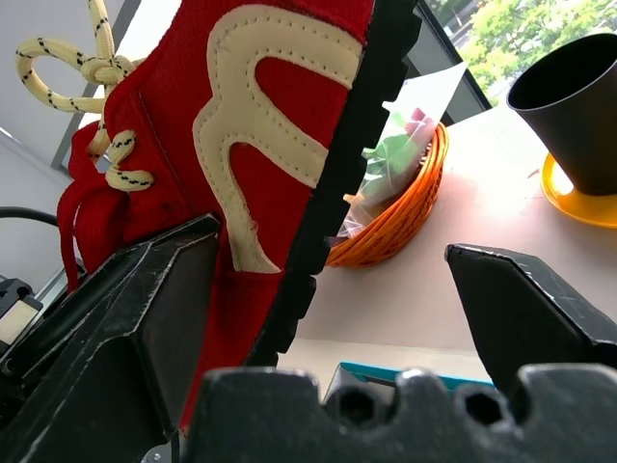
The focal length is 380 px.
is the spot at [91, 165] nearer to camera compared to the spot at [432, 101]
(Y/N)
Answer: Y.
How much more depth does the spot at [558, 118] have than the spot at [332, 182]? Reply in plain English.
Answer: That's about 0.154 m.
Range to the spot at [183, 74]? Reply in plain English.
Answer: It's roughly 0.092 m from the lens.
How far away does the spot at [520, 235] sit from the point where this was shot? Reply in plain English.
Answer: Looks like 0.327 m.
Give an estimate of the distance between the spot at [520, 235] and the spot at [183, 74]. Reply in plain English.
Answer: Approximately 0.323 m.
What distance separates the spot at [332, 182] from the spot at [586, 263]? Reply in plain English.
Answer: Approximately 0.260 m.
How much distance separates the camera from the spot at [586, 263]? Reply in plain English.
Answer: Approximately 0.266 m.
